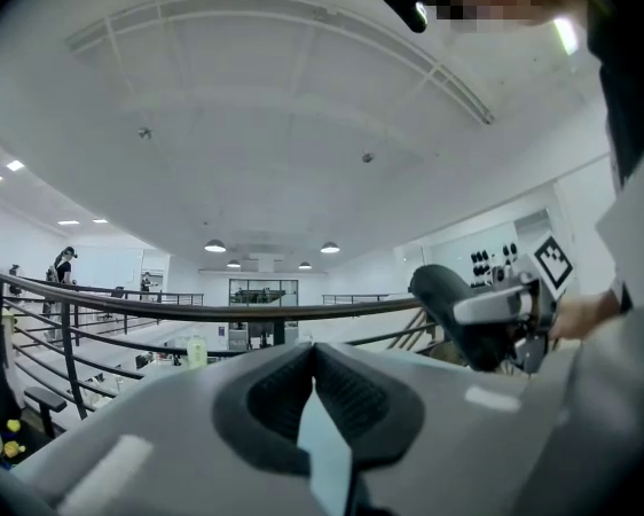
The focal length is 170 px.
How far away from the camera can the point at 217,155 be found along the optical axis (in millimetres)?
2684

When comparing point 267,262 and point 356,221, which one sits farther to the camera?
point 267,262

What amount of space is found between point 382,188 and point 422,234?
4.906 feet

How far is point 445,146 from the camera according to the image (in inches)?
106.65

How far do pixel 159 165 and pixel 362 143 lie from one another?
13.264 ft

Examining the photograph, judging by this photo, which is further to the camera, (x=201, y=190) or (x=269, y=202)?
(x=269, y=202)

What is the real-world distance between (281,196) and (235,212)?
1605 mm

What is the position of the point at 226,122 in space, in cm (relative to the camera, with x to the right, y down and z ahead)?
(-147.8, -217.3, 208.2)

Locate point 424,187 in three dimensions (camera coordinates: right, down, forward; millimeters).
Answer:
(2275, -1543, 3402)

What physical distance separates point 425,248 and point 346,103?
15.666 ft

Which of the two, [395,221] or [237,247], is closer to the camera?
[395,221]

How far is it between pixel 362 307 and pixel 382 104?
2867mm

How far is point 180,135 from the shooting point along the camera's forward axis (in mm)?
2033

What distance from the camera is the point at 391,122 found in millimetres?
2334

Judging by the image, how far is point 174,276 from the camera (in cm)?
473.9

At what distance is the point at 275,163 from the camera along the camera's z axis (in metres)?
3.18

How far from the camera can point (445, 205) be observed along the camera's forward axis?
306.6 cm

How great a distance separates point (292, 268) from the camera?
7984 millimetres

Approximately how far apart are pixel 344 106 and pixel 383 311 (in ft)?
9.14

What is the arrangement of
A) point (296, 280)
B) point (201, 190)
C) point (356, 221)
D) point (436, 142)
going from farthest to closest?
point (296, 280)
point (356, 221)
point (201, 190)
point (436, 142)

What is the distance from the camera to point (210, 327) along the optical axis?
21.780 ft

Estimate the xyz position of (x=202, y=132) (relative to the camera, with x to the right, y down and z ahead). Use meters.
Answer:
(-1.965, -2.125, 2.125)

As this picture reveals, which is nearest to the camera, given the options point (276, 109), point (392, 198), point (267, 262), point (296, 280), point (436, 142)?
point (276, 109)
